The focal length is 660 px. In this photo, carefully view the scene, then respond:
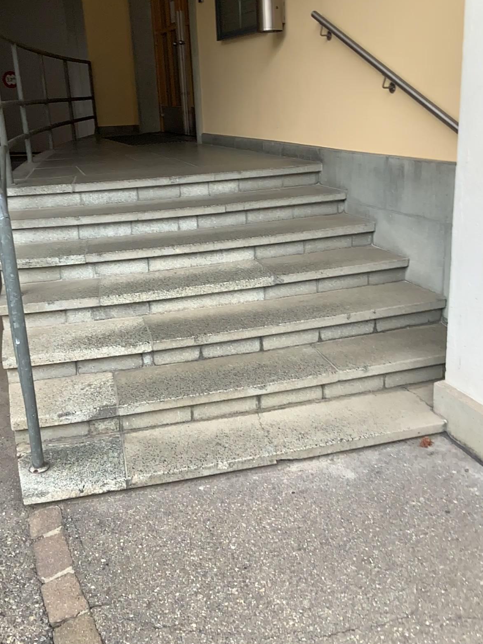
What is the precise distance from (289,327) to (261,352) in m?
0.22

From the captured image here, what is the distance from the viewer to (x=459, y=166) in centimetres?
241

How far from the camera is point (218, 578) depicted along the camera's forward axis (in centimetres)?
208

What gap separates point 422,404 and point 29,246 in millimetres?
2207

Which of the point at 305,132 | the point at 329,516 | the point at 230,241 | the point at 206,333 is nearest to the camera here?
the point at 329,516

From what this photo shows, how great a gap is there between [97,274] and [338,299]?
1265mm

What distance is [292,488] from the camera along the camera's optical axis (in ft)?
8.21

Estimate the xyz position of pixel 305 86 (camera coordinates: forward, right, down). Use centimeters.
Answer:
(443, 43, -161)

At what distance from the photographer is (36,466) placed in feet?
8.36

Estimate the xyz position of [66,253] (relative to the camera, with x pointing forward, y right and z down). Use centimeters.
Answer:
(355, -95, -37)

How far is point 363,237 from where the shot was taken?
12.7 feet

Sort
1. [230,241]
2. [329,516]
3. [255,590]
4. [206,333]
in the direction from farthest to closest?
[230,241], [206,333], [329,516], [255,590]

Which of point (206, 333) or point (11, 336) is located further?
point (206, 333)

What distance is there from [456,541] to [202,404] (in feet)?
3.82

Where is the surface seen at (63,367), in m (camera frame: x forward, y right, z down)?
(2.97, -0.81, 0.21)

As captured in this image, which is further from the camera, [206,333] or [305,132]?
[305,132]

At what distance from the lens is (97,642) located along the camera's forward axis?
1869 millimetres

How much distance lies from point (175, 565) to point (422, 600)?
0.76m

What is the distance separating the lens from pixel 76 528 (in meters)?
2.32

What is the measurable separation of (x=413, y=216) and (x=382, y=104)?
68 centimetres

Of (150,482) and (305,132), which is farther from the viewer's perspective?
(305,132)

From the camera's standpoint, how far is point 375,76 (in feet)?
12.0

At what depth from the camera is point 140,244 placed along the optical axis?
11.9 ft
